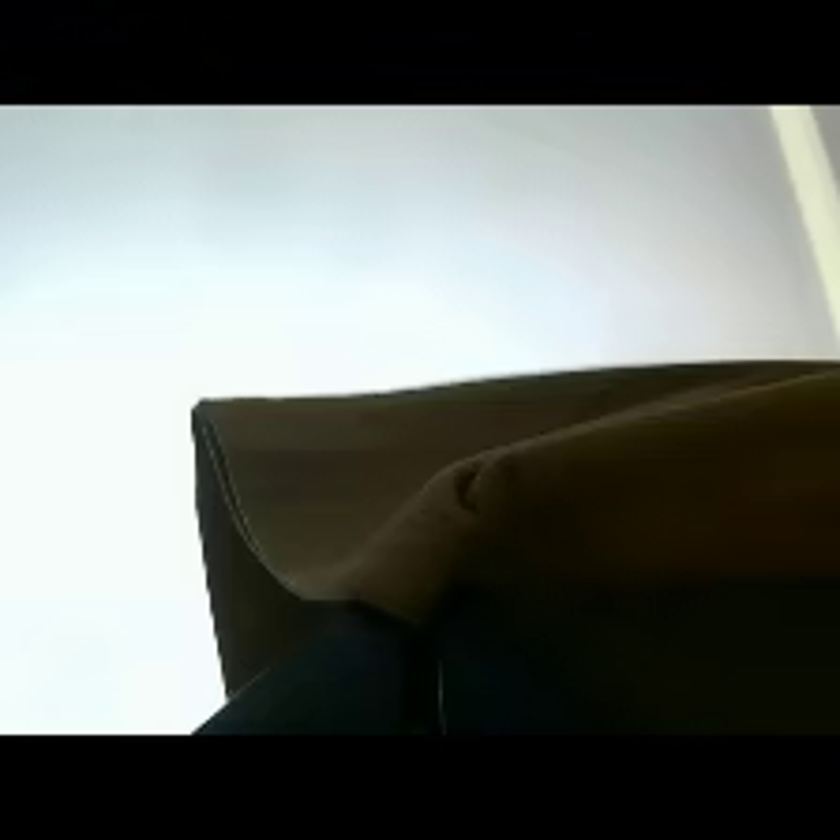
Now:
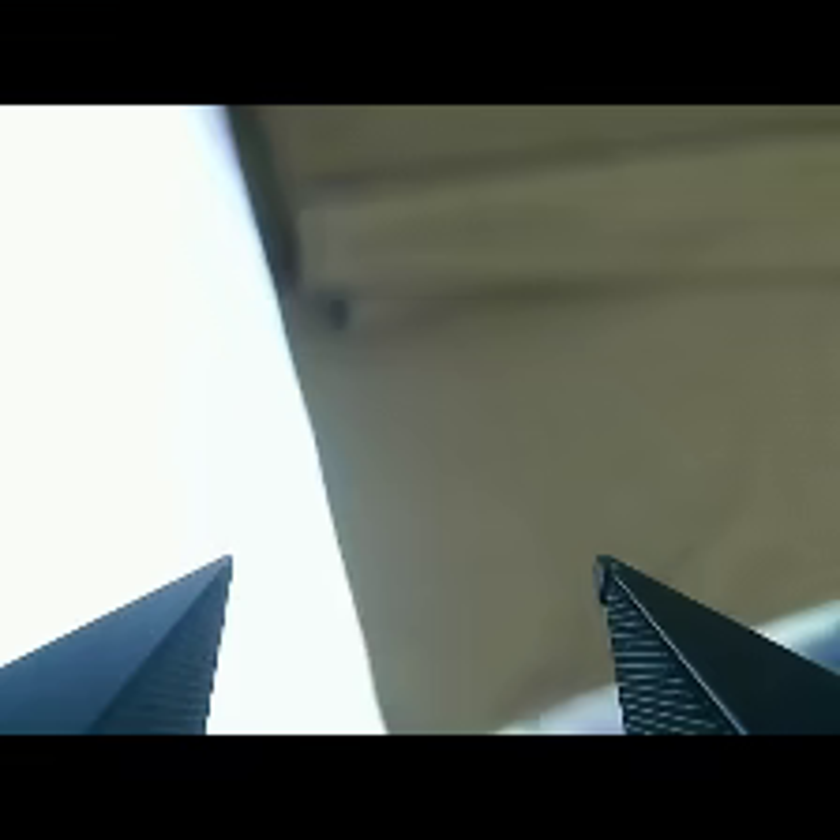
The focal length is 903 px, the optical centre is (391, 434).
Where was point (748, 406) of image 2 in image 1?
out of view
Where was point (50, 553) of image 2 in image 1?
out of view
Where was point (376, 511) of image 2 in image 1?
out of view
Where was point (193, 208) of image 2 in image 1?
[169, 655]
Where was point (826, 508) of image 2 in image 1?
out of view
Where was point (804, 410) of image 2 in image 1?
out of view
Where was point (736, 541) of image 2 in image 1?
out of view
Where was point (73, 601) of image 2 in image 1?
out of view
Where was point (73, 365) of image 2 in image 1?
out of view
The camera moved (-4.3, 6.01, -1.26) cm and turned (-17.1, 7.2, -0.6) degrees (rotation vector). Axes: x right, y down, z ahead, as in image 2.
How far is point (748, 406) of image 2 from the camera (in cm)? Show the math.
Same point in image 1: out of view, so can't triangulate
Depth ≈ 37.3 cm
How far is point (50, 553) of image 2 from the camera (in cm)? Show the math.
Same point in image 1: out of view, so can't triangulate
Depth ≈ 29.1 cm
